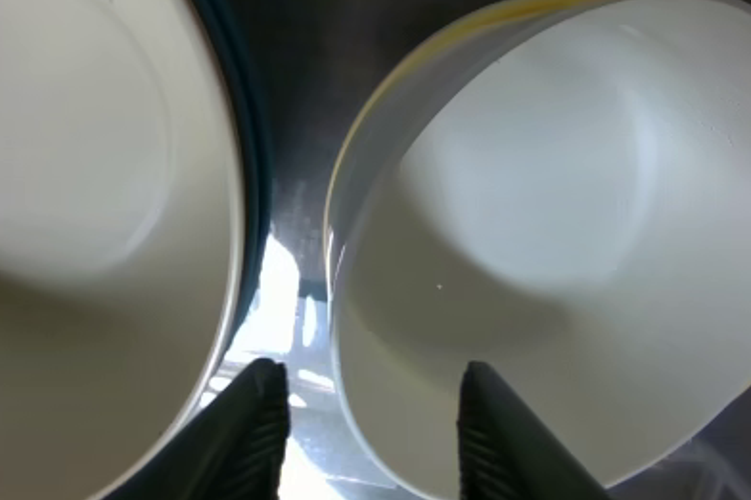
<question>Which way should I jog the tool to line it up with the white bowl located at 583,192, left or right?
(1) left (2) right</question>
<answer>(2)</answer>
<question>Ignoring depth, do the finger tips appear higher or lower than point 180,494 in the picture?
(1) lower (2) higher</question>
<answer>(2)</answer>
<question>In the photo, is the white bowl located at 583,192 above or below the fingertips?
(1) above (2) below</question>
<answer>(1)</answer>
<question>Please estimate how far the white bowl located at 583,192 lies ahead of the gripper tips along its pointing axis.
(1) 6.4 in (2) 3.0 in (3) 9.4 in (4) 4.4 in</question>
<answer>(4)</answer>
